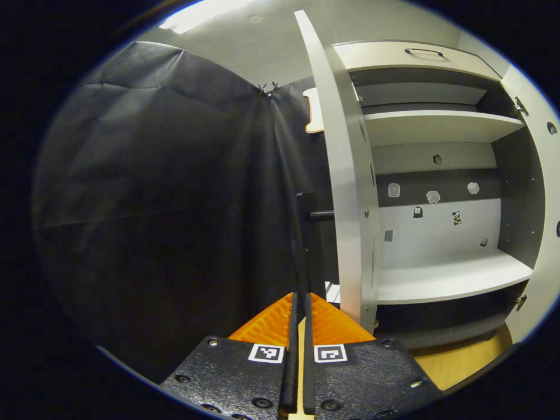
Distance of the spot at (256, 275) from the lens? Measure in inches.

Close to 26.8 inches.

What distance separates the spot at (275, 93) from the spot at (445, 274)? Measure in inches.

I get 46.0 inches.

Depth-wise, the spot at (445, 274) or the spot at (245, 206): which comes first?

The spot at (445, 274), it seems.

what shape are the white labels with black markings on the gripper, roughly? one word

Rectangular

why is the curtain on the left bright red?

It isn't red, the sheet hanging on the left is black.

Need to know the nearer one: the spot at (302, 132) or the spot at (172, 148).

The spot at (172, 148) is closest.

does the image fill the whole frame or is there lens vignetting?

There's heavy fisheye vignetting, with the corners blacked out around a rounded image.

